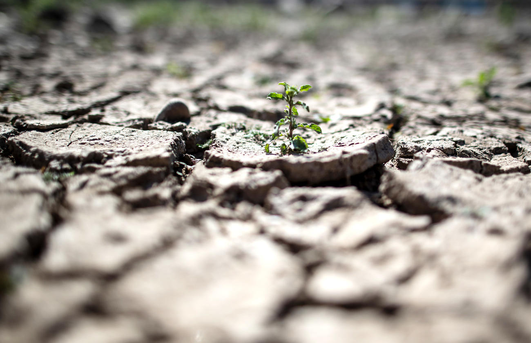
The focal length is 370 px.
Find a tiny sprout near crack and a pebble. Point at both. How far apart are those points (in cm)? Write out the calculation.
Tiny sprout near crack: pixel (291, 120), depth ≈ 31.8 cm
Pebble: pixel (174, 111), depth ≈ 39.8 cm
Offset across the image ≈ 12.1 cm
Depth offset = 39.8 − 31.8 = 8.0 cm
Straight-line distance = √(offset across the image² + depth offset²) = √(12.1² + 8.0²) = 14.5 cm
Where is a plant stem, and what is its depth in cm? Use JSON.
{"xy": [291, 119], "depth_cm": 31.8}
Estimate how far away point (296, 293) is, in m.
0.203
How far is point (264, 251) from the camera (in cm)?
23.0
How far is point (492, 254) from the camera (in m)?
0.211
